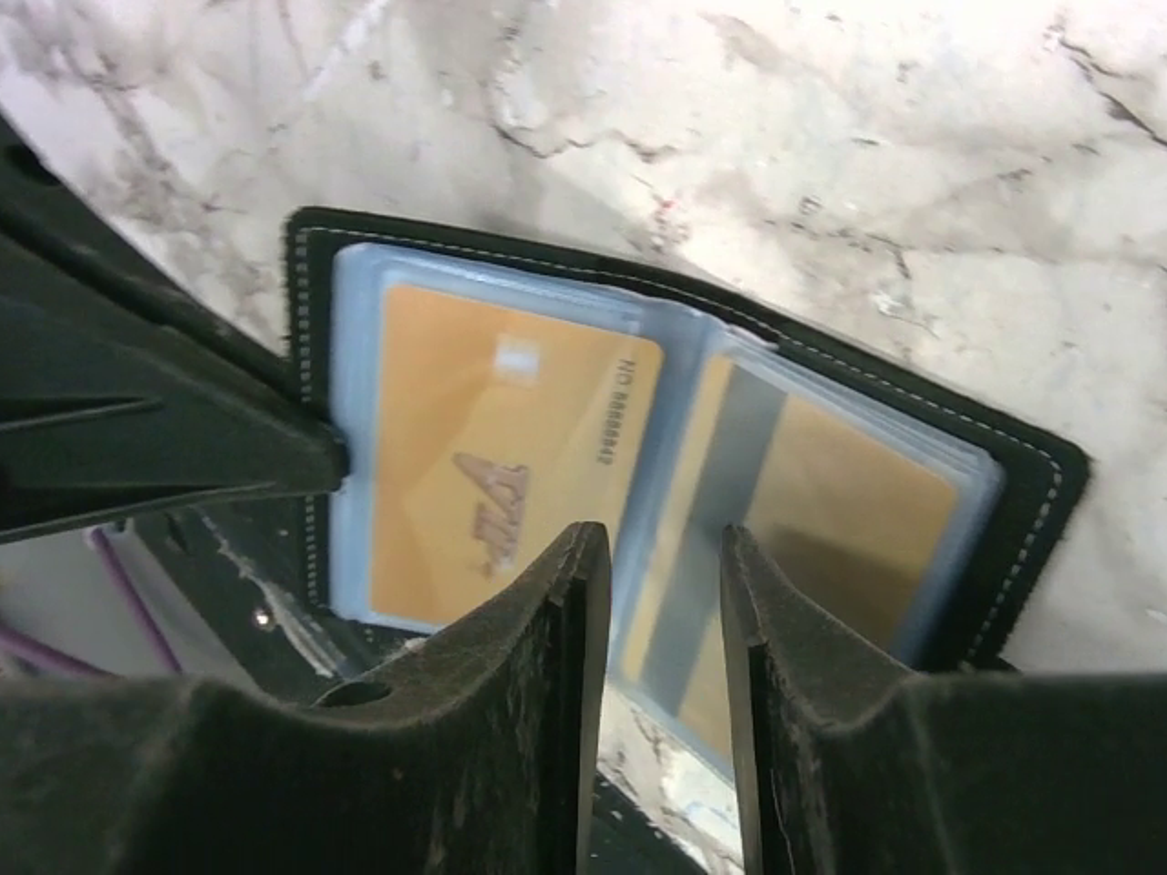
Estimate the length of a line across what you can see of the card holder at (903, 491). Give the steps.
True size ≈ 14.8 cm
Opposite edges: (294, 367), (1011, 621)
Apparent size = √((1011 − 294)² + (621 − 367)²) = 761 px
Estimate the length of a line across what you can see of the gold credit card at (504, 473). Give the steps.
True size ≈ 5.4 cm
Opposite edges: (375, 445), (625, 501)
Apparent size = √((625 − 375)² + (501 − 445)²) = 256 px
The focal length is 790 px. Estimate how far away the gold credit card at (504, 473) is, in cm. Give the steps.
Depth = focal length × true size / apparent size = 790 × 5.4 / 256 = 16.7 cm
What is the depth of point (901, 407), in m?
0.138
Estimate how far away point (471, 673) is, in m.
0.080
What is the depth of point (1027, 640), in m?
0.137
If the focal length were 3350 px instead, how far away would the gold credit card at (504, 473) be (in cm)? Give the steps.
Depth = focal length × true size / apparent size = 3350 × 5.4 / 256 = 70.7 cm
